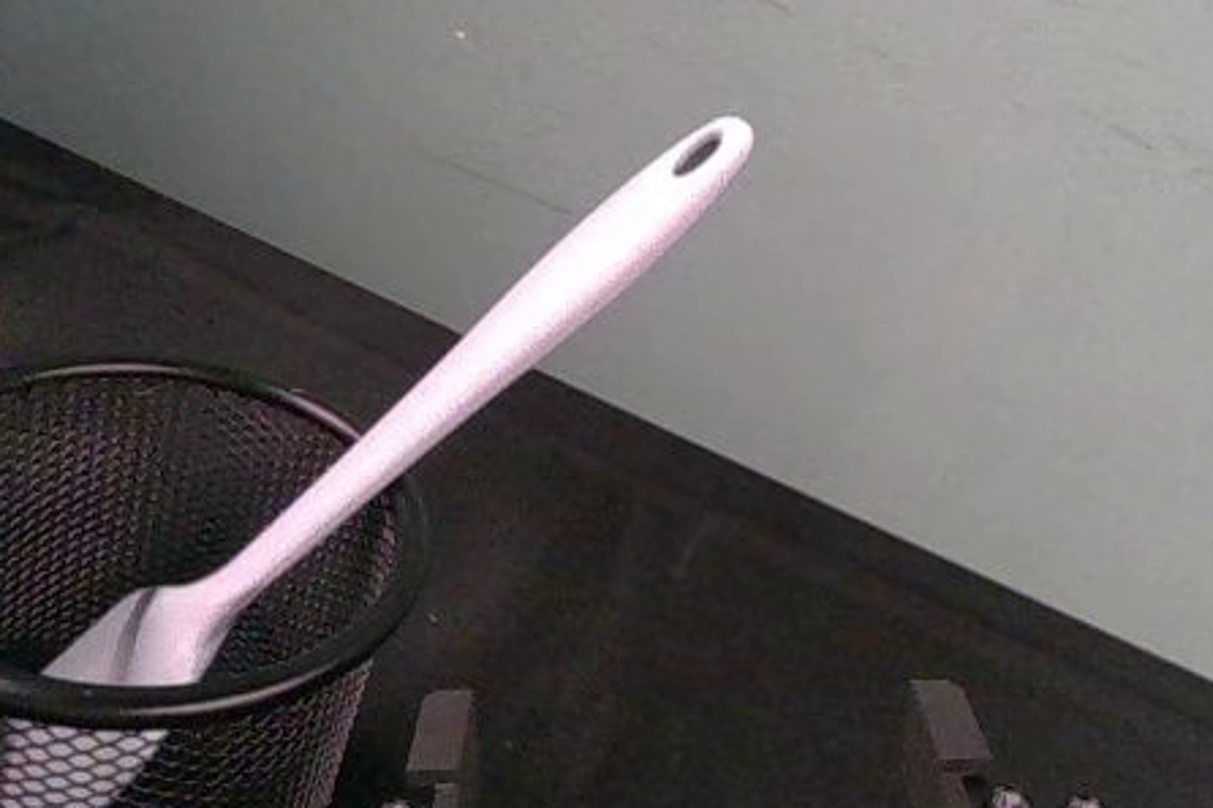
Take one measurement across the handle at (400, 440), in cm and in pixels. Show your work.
Physical span ~ 13.6 cm
Edge pixels: (205, 620), (746, 123)
Apparent span = sqrt((746 - 205)**2 + (620 - 123)**2) = 735 px
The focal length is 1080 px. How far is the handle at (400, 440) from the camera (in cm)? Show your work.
Depth = focal length * physical span / apparent span = 1080 * 13.6 / 735 = 20.0 cm
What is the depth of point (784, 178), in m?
0.71
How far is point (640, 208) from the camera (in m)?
0.19
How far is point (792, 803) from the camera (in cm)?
30.1
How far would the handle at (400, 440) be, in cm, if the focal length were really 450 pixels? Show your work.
Depth = focal length * physical span / apparent span = 450 * 13.6 / 735 = 8.3 cm
